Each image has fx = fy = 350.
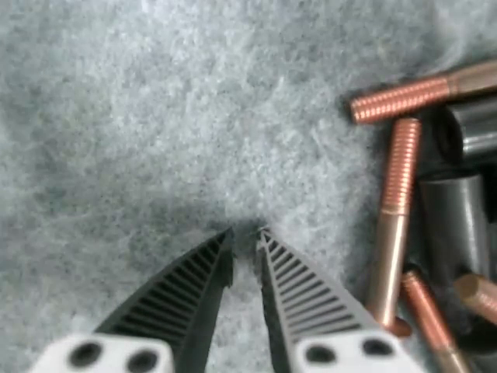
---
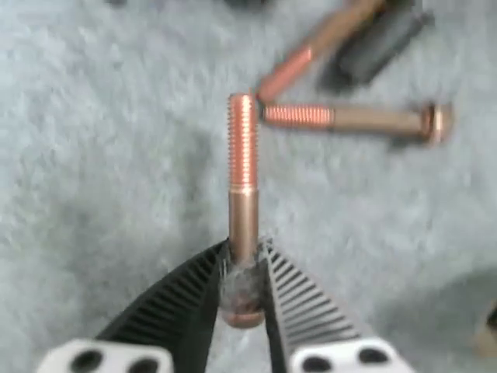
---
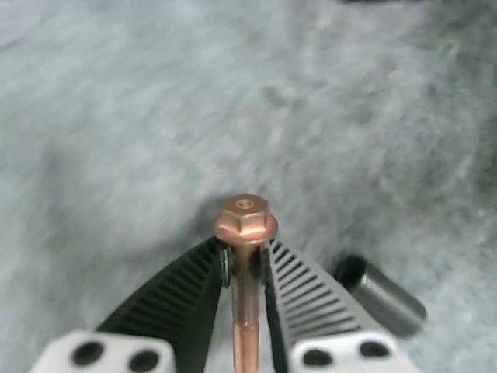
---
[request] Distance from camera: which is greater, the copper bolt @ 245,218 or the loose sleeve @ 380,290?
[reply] loose sleeve
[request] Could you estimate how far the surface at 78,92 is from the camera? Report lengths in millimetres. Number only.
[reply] 115
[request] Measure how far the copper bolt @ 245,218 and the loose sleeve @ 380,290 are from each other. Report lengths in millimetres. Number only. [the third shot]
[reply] 62
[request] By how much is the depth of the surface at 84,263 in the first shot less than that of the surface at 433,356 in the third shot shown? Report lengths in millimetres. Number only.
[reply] 27
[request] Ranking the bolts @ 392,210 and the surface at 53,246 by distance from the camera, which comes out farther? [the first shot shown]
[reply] surface at 53,246
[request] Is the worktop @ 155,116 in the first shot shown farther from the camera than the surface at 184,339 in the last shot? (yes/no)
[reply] yes
